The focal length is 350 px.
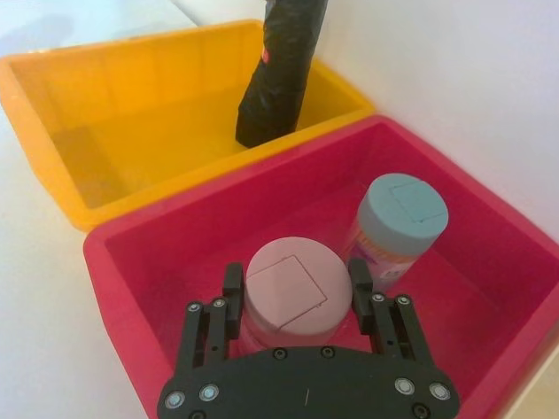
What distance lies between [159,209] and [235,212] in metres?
0.05

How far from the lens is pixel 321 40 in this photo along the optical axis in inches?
12.62

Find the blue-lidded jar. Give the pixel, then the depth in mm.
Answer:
[400,210], 192 mm

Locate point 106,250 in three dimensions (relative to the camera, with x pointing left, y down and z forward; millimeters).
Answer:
(85, 20, 171)

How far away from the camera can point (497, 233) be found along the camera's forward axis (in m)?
0.23

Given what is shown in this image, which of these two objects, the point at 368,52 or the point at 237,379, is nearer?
the point at 237,379

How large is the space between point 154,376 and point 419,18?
266 millimetres

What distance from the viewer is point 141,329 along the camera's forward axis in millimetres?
150

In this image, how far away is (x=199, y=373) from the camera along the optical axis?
4.28 inches

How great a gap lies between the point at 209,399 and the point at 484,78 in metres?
0.24

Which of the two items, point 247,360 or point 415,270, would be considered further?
point 415,270

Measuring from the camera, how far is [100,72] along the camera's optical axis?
0.30m

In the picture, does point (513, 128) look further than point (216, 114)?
No

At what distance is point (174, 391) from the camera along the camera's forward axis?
10.3cm

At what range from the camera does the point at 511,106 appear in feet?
0.70

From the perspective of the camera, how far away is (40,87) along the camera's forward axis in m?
0.28

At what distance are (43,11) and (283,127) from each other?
0.39m

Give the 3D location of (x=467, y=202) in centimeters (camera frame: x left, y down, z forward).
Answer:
(-12.9, -0.5, 23.9)
